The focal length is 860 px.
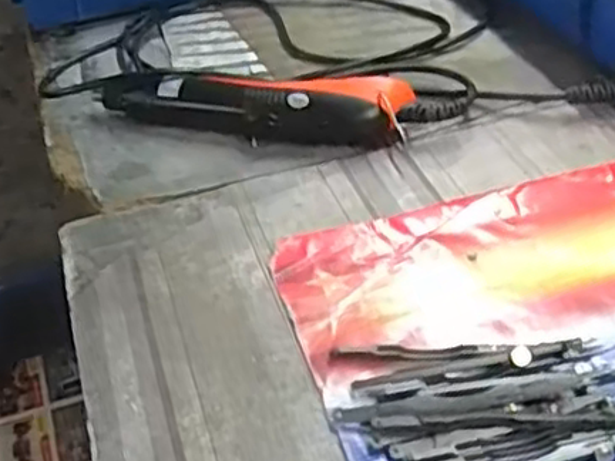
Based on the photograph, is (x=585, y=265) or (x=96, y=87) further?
(x=96, y=87)

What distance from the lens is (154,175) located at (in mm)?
536

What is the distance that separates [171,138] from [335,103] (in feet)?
0.40

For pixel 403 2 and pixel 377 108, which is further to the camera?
pixel 403 2

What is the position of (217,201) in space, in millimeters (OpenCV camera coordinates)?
(-55, -18, 516)

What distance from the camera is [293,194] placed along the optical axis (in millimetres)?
518

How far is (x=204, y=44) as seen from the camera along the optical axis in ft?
2.19

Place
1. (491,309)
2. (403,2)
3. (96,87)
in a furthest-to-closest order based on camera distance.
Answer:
1. (403,2)
2. (96,87)
3. (491,309)

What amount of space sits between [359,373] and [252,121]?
200mm

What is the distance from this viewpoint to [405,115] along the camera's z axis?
0.54 meters

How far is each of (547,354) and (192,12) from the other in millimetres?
446

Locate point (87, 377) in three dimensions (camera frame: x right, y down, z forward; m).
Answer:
(-0.104, 0.070, 0.406)

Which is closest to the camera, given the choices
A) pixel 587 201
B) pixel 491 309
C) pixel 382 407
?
pixel 382 407

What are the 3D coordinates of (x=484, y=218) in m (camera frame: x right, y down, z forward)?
(0.097, -0.007, 0.486)

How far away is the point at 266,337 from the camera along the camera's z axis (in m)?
0.43

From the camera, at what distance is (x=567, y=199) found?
49.4cm

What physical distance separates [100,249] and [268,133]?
13.3 centimetres

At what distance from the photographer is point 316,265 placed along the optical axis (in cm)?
46.7

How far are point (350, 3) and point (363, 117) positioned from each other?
8.18 inches

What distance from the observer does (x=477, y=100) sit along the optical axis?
0.56m

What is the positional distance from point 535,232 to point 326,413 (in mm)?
166

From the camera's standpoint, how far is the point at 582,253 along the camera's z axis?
0.46 m
